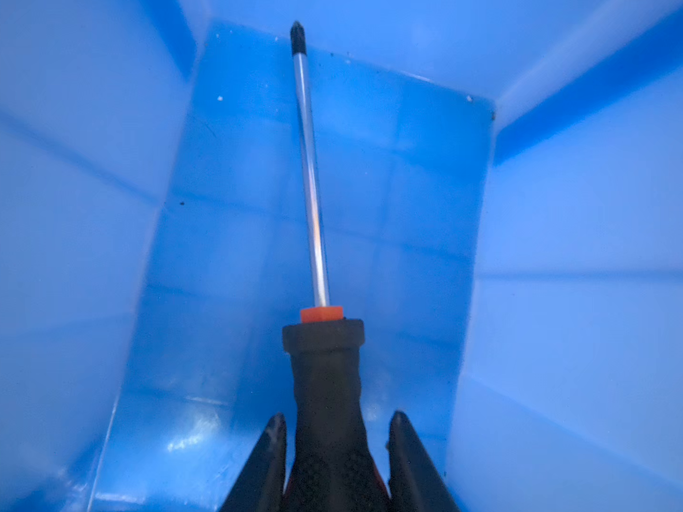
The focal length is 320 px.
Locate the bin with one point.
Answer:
[18,225]

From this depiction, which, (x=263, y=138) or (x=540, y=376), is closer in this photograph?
(x=540, y=376)

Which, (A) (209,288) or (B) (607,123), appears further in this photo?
(A) (209,288)

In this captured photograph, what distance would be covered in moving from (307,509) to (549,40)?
14.6 centimetres

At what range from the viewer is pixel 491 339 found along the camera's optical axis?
119 millimetres

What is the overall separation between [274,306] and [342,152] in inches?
2.54

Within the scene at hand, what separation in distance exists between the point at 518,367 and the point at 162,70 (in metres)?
0.15

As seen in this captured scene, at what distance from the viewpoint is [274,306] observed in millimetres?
125

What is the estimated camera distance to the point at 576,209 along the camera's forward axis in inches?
3.64

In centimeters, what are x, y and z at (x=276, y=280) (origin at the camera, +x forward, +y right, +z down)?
(12.6, -2.6, 0.9)

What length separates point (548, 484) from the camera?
0.09 metres

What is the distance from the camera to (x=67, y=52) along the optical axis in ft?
0.23

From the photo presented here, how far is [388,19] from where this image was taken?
0.11m

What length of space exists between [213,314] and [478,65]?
0.448 ft

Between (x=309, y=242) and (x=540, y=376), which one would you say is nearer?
(x=540, y=376)

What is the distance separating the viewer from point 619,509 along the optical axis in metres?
0.07

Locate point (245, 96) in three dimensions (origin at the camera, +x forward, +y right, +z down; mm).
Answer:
(128, -39, -60)

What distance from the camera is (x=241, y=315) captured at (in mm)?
124
